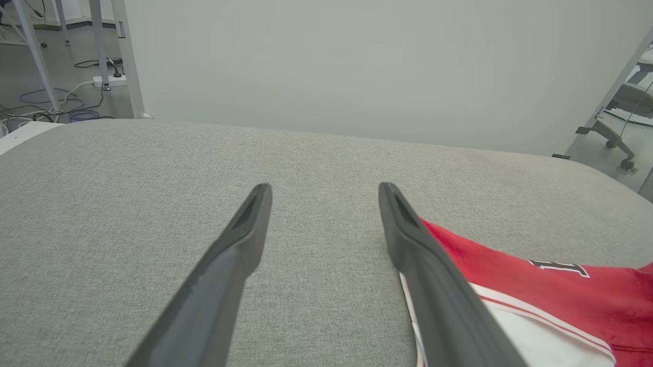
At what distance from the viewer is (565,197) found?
16.62 inches

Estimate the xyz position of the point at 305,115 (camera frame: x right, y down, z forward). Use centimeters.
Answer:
(-5.4, -17.8, 69.2)

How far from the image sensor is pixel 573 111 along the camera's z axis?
0.712 meters

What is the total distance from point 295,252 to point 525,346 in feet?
0.620

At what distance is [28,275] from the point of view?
0.612ft

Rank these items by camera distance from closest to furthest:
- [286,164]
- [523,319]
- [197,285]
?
[197,285] → [523,319] → [286,164]

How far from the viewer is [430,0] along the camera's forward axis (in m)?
0.545

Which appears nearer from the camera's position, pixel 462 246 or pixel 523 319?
pixel 523 319

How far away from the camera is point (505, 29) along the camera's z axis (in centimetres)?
58.4

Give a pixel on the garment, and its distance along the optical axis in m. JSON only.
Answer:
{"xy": [543, 299], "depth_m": 0.238}

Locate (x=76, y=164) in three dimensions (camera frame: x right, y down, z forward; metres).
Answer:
(-0.295, -0.022, 0.297)

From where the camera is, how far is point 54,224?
22.5 centimetres

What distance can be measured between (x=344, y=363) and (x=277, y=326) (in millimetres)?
53

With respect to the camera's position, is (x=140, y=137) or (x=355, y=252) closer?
(x=355, y=252)

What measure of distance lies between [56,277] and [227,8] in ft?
1.834

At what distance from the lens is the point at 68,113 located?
1079 millimetres

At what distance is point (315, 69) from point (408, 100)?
245 mm

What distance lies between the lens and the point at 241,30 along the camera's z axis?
563mm
